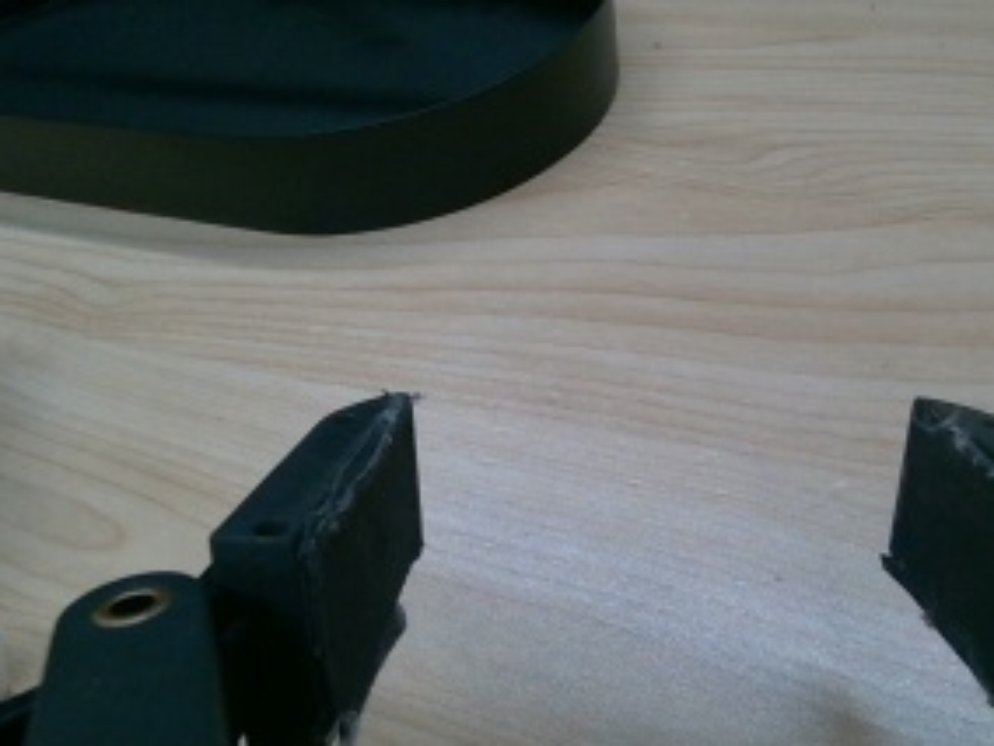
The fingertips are 29 millimeters off the tabletop.
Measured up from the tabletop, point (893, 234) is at 0 millimeters.
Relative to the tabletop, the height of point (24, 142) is 21 millimeters.
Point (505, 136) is 16 millimeters above the tabletop.
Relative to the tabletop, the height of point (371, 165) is 19 millimeters.
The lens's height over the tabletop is 121 millimeters.
